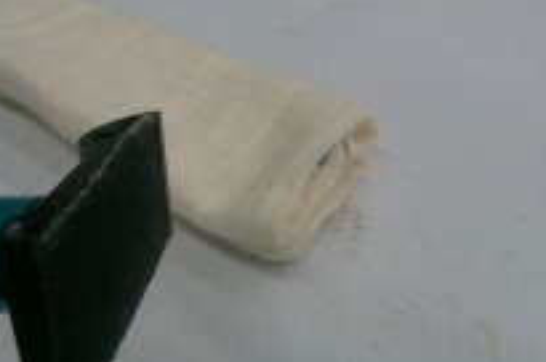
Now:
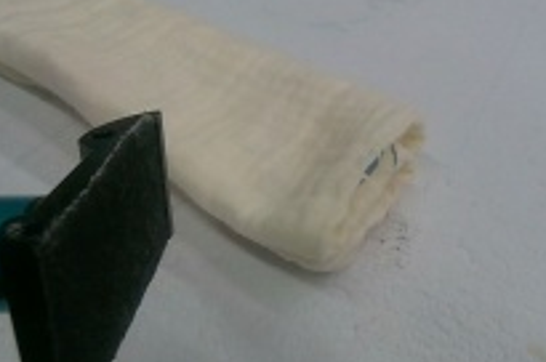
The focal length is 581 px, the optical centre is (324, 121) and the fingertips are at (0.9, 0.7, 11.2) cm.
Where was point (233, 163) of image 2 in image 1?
[194, 162]
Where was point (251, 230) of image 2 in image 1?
[210, 223]
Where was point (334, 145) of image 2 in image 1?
[289, 141]
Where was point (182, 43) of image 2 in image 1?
[145, 52]
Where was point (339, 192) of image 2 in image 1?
[292, 184]
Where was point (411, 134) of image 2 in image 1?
[363, 129]
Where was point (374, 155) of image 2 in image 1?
[325, 149]
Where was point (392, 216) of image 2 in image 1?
[348, 208]
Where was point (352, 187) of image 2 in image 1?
[304, 179]
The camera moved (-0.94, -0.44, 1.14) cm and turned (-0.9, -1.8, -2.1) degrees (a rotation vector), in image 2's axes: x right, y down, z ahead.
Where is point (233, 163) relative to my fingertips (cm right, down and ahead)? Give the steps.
Same point in image 1: (194, 162)
Lens distortion: small
With the camera's turn undone = (194, 162) rotated by (0.9, 1.8, 2.1) degrees = (212, 148)
Parallax in x = 212 − 233 = -21 px
Pixels from centre = 212 − 324 = -112 px
Depth = (focal length × move right − pixels from centre × move ahead) / parallax = (581 × (-0.94) − (-112) × 1.14) / (-21) = (-546.14 − (-127.68)) / (-21) = -418.46 / (-21) = 19.9 cm
Right of the camera = (x − centre x) × depth / focal length = (233 − 324) × 19.9 / 581 = -3.1 cm
Down from the camera = (y − centre y) × depth / focal length = (163 − 121) × 19.9 / 581 = 1.4 cm
From the fingertips = (right, down, depth) − fingertips = (-3.1, 1.4, 19.9) − (0.9, 0.7, 11.2) = (-4.0, 0.7, 8.7) cm
Is that point where the fingertips would close? no
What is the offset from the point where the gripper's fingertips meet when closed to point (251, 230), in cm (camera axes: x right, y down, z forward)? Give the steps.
Same point in image 1: (210, 223)
Lens distortion: small
With the camera's turn undone = (210, 223) rotated by (0.9, 1.8, 2.1) degrees = (226, 209)
Parallax in x = 226 − 251 = -25 px
Pixels from centre = 226 − 324 = -98 px
Depth = (focal length × move right − pixels from centre × move ahead) / parallax = (581 × (-0.94) − (-98) × 1.14) / (-25) = (-546.14 − (-111.72)) / (-25) = -434.42 / (-25) = 17.4 cm
Right of the camera = (x − centre x) × depth / focal length = (251 − 324) × 17.4 / 581 = -2.2 cm
Down from the camera = (y − centre y) × depth / focal length = (230 − 121) × 17.4 / 581 = 3.3 cm
From the fingertips = (right, down, depth) − fingertips = (-2.2, 3.3, 17.4) − (0.9, 0.7, 11.2) = (-3.1, 2.6, 6.2) cm
Is that point where the fingertips would close? no
